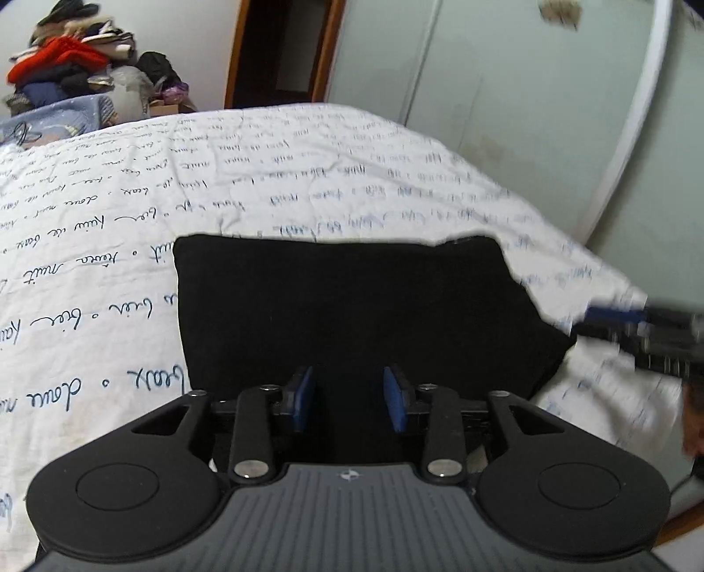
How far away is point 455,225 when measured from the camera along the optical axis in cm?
38.6

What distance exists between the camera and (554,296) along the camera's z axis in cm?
32.3

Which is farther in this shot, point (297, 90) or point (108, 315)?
point (297, 90)

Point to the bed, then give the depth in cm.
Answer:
(308, 167), 43.8 cm

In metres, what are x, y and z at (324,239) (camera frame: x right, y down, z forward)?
(-0.024, -0.052, 0.316)

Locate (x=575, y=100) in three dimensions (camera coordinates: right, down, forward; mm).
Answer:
(512, -437, 519)

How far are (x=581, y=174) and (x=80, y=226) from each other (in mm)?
878

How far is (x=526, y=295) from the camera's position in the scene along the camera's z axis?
10.16 inches

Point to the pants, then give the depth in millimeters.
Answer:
[352, 313], 220 millimeters

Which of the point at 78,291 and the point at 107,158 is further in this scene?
the point at 107,158

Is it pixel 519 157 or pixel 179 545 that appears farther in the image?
pixel 519 157

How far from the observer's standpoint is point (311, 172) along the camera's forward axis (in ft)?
1.400

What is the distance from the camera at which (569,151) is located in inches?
22.75

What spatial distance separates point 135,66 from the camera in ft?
5.056

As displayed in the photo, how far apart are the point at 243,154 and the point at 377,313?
1.186 feet

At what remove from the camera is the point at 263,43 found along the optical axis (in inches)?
106.73

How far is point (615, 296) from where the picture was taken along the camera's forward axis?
0.357 meters

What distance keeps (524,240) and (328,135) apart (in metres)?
0.395
